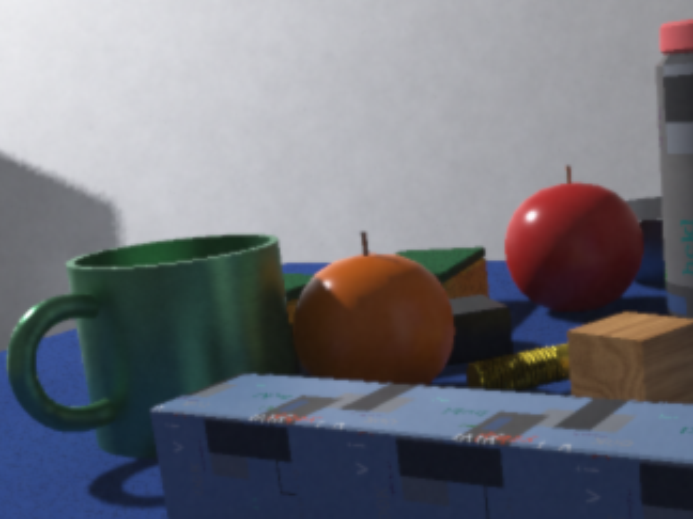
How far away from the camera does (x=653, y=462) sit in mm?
255

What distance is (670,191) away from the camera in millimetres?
537

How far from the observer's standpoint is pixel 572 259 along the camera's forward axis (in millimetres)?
576

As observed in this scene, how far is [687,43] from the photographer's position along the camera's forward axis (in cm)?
51.6

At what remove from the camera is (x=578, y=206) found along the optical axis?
58.2 cm

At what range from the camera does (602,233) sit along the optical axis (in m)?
0.576

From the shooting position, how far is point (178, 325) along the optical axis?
1.396ft

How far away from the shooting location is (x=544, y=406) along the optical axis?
306 millimetres

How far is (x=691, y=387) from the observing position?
404 mm

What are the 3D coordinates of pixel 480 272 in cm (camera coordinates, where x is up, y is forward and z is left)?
(-0.7, 65.7, -8.0)
